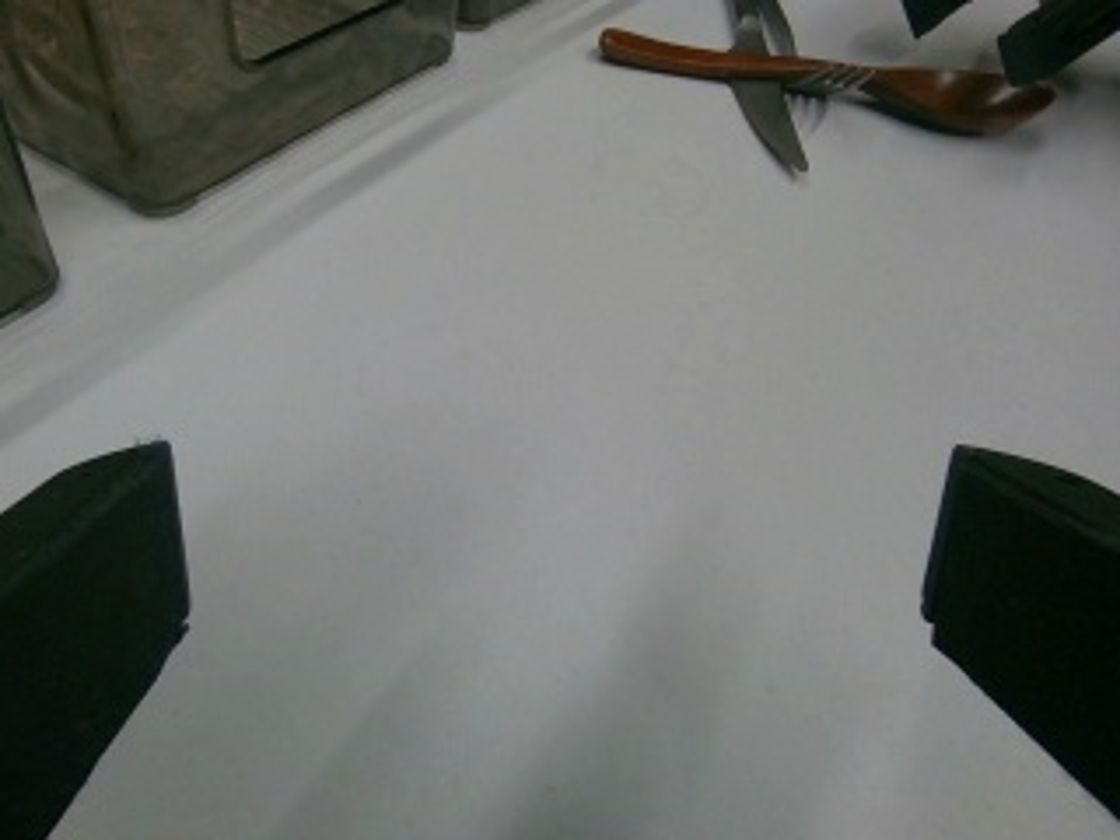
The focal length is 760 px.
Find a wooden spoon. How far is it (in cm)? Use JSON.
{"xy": [946, 99], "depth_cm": 30.0}
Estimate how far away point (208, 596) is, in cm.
14.2
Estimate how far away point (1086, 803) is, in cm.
13.4
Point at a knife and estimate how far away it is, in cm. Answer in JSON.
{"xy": [761, 96], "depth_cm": 30.2}
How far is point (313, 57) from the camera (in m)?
0.23
